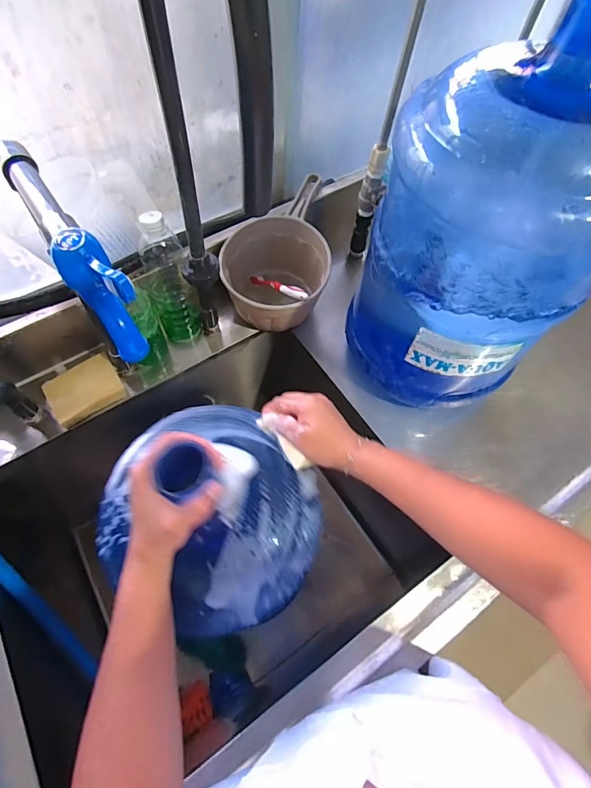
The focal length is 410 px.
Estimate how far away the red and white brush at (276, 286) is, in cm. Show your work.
Opposite edges: (250, 277), (308, 297)
True size across the view: about 9.7 cm
Size in the image = sqrt((308 - 250)^2 + (297 - 277)^2) = 61 px
Depth = focal length * true size / size in the image = 410 * 9.7 / 61 = 65.2 cm
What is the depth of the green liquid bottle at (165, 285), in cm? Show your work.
Opposite edges: (149, 211), (187, 343)
True size across the view: about 20.5 cm
Size in the image = sqrt((187 - 149)^2 + (343 - 211)^2) = 137 px
Depth = focal length * true size / size in the image = 410 * 20.5 / 137 = 61.4 cm
